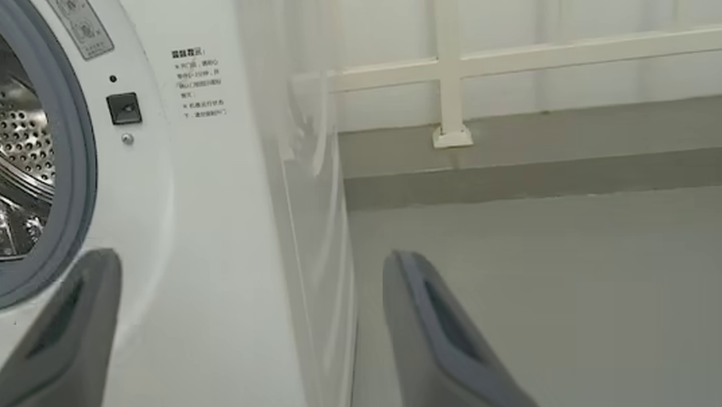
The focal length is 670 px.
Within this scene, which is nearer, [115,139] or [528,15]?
[115,139]

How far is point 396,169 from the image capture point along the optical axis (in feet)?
4.041

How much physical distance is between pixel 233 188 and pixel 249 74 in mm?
76

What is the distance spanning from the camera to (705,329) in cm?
87.3

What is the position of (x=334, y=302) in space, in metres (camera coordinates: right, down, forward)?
(-0.027, 0.096, 0.668)

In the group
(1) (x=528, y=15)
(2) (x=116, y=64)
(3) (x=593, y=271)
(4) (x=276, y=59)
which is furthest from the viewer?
(1) (x=528, y=15)

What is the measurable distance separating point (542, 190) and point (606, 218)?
123mm

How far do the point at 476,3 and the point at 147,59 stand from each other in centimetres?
91.8

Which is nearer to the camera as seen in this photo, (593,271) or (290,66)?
(290,66)

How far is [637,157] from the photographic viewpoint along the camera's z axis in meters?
1.190

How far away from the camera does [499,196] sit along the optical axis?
123.3 cm

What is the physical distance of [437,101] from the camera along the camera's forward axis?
1.315 metres

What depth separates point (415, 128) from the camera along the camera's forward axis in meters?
1.348

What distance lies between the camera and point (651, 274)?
98.6 cm

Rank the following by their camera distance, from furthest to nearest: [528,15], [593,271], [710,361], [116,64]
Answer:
[528,15] > [593,271] > [710,361] > [116,64]

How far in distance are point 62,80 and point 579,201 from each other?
958 mm

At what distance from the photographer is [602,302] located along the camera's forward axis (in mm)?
938

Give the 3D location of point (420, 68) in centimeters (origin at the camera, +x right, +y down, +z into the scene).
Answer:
(10.3, -24.2, 122.3)

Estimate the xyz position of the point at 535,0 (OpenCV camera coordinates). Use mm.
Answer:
(296, -352, 1214)

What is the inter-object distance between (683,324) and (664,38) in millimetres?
522

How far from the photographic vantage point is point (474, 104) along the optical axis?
1.370m

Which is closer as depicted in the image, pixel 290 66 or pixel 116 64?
pixel 116 64

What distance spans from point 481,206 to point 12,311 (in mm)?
851
